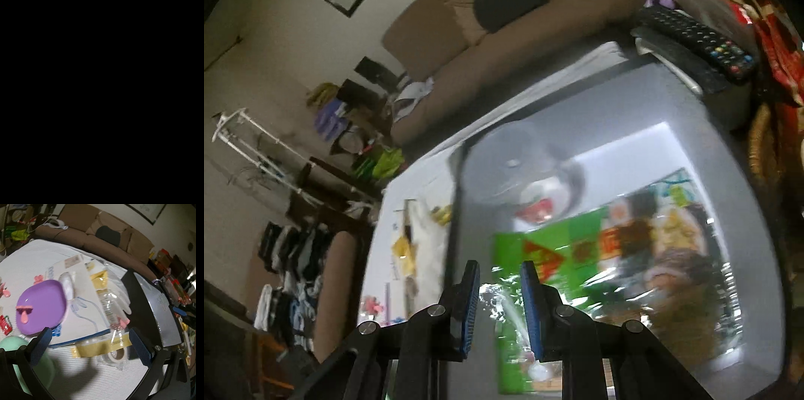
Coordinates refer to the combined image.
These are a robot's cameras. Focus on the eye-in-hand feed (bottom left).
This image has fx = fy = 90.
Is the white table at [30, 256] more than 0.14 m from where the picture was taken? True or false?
True
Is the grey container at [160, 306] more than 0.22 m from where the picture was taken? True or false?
True
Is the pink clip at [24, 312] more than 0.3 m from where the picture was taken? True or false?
False
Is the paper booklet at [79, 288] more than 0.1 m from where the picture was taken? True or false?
True
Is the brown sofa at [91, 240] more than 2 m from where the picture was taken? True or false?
False
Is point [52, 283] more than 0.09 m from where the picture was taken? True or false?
True
